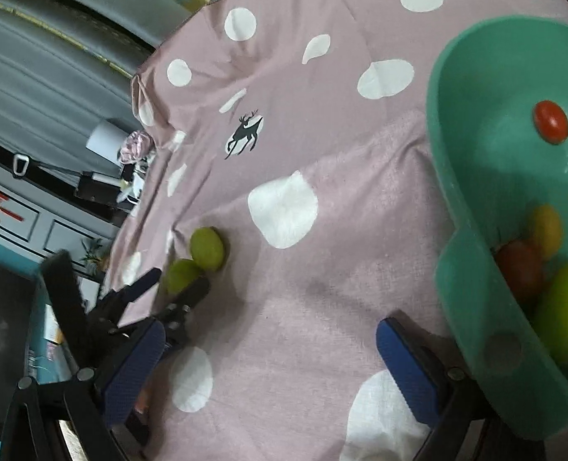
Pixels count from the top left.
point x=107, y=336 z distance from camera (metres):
0.155
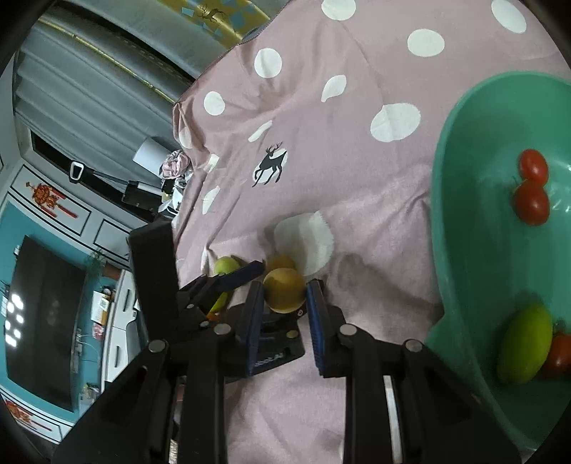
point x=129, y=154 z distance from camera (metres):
1.141
